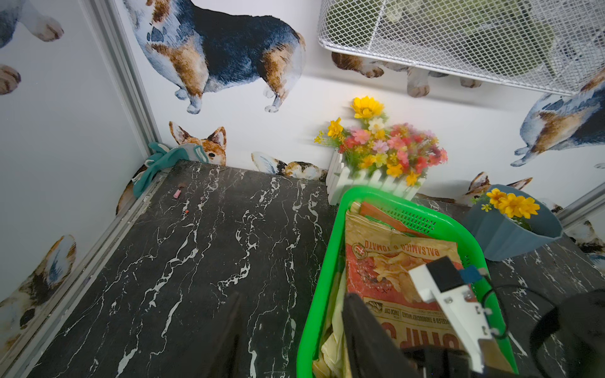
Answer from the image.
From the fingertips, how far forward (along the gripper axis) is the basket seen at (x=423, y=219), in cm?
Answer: Approx. 30.3 cm.
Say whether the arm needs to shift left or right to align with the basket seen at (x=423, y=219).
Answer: I'm going with right.
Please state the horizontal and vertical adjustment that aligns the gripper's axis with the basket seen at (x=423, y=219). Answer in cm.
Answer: You'd move 26.8 cm to the right and 17.4 cm down.
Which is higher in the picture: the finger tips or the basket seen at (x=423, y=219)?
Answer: The basket seen at (x=423, y=219) is higher in the picture.
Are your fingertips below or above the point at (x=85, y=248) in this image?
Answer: In the image, the fingertips are below the point at (x=85, y=248).
